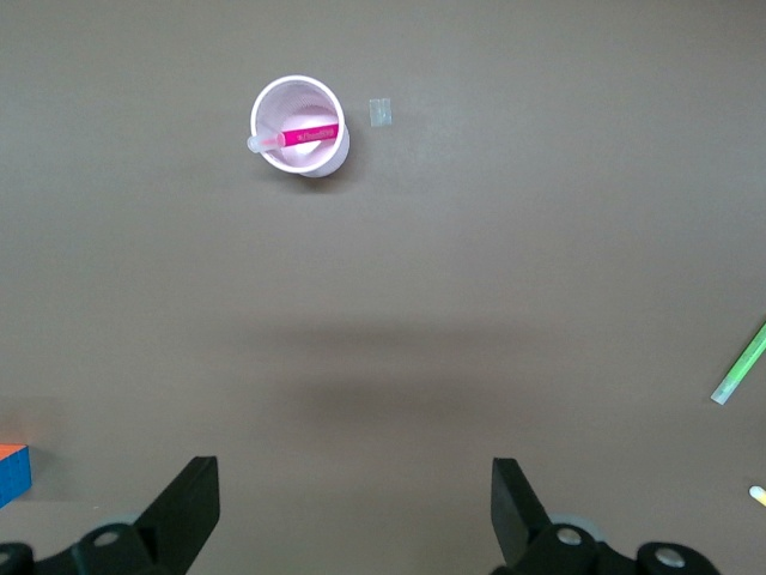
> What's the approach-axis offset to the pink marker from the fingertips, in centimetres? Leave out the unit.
28.4
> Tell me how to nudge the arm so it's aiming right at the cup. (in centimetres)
left: 8.7 / up: 23.5
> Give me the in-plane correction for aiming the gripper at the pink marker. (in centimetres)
left: 10.9 / up: 17.7
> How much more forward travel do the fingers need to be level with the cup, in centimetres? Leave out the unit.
35.1
